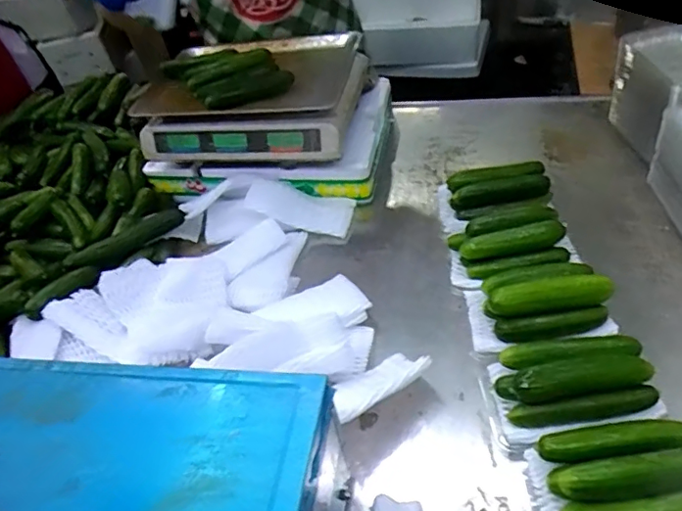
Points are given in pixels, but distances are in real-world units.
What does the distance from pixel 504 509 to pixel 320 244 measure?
440 mm

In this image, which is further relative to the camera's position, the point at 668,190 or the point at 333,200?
the point at 333,200

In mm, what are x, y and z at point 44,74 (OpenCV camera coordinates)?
(-630, -384, 1186)

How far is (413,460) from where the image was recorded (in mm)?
587

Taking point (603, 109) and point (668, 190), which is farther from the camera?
point (603, 109)

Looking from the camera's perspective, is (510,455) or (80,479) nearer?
(80,479)

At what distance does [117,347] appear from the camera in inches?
27.73

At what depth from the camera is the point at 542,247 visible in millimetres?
704

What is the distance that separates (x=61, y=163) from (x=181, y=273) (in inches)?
14.80

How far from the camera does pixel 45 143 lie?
1.031m

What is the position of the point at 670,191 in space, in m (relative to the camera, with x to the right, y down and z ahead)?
(0.439, -0.085, 0.743)

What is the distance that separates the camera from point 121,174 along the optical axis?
3.009 feet

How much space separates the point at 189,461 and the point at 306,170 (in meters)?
0.533

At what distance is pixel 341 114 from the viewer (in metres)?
0.818

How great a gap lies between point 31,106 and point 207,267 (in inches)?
21.04

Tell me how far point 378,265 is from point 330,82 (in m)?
0.289

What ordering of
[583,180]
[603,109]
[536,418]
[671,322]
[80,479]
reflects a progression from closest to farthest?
[80,479]
[536,418]
[671,322]
[583,180]
[603,109]

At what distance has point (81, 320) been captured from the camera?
28.45 inches

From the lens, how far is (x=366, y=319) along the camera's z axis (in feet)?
2.335

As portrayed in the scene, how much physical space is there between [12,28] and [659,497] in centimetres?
135.4

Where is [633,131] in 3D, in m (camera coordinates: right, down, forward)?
(0.455, -0.193, 0.869)

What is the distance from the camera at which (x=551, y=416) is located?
56.0cm

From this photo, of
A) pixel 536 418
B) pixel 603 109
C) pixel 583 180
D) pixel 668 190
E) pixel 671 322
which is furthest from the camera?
pixel 603 109
